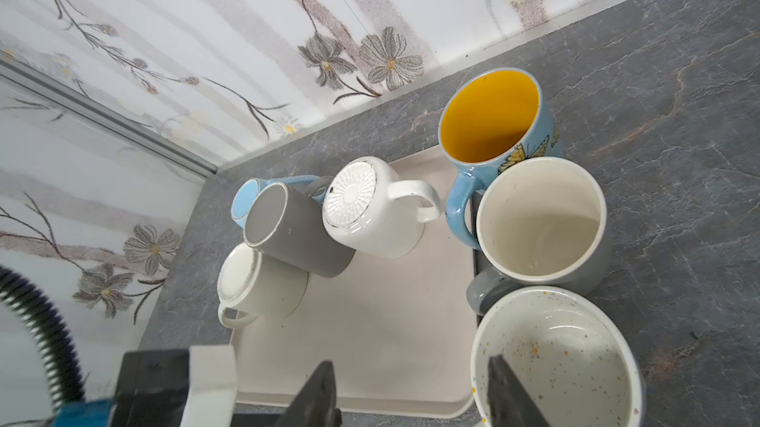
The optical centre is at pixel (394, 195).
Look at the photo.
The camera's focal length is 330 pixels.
1. in camera coordinates (x right, y down, z forward), what is the position of the blue handle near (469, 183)? use millimetres.
(46, -4, 256)
2. Roughly where is the white mug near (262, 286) relative to the camera, in millimetres? Use x right, y down, z forward for the axes and give x, y, z.
(-181, 111, 410)
